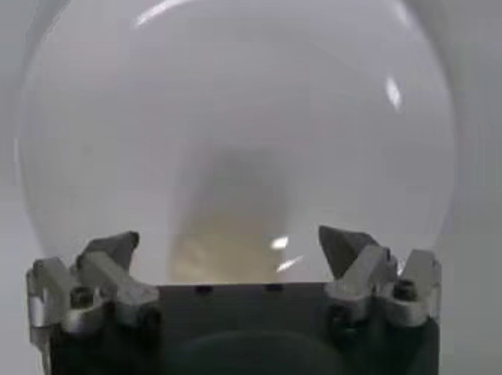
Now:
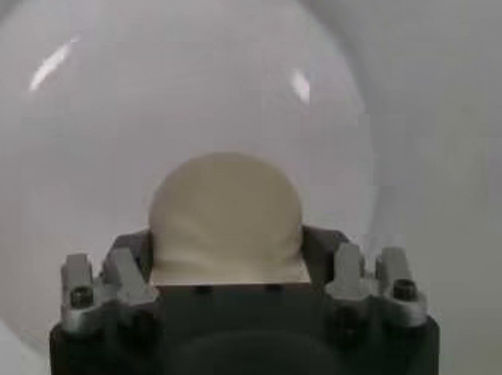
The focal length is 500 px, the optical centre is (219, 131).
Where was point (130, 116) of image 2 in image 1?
[207, 88]
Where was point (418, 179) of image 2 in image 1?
[492, 209]
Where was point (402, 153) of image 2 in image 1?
[479, 179]
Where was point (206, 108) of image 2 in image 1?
[285, 94]
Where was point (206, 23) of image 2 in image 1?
[301, 7]
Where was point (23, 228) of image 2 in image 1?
[83, 180]
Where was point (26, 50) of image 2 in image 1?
[117, 3]
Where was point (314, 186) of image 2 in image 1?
[382, 195]
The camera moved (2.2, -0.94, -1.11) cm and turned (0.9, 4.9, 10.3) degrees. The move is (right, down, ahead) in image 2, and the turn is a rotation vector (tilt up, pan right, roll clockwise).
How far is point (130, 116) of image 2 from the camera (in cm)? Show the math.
In image 1: (207, 88)
Lens distortion: small
With the camera's turn undone = (207, 88) rotated by (-0.9, -4.9, -10.3) degrees = (157, 102)
Shift in x = 157 - 130 = 27 px
Pixels from centre = 157 - 219 = -62 px
Depth = (focal length * move right - pixels from centre * move ahead) / shift = (500 * 2.2 - (-62) * (-1.11)) / 27 = (1100 - 68.82) / 27 = 1031.18 / 27 = 38.2 cm
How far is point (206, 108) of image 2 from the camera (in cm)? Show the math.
In image 1: (285, 94)
Lens distortion: small
With the camera's turn undone = (285, 94) rotated by (-0.9, -4.9, -10.3) degrees = (235, 95)
Shift in x = 235 - 206 = 29 px
Pixels from centre = 235 - 219 = 16 px
Depth = (focal length * move right - pixels from centre * move ahead) / shift = (500 * 2.2 - 16 * (-1.11)) / 29 = (1100 - (-17.76)) / 29 = 1117.76 / 29 = 38.5 cm
